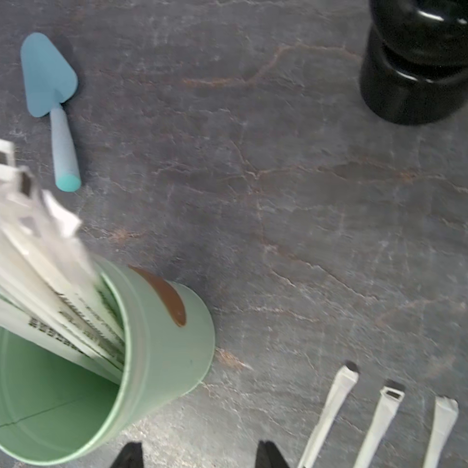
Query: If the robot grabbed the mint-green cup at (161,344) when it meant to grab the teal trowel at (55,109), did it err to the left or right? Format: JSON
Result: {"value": "right"}
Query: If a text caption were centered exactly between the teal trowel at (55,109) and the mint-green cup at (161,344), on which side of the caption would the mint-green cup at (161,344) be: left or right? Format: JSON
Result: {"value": "right"}
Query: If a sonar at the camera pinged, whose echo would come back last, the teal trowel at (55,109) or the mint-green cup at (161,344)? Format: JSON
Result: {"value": "the teal trowel"}
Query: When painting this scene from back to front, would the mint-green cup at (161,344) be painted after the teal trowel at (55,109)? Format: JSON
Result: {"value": "yes"}
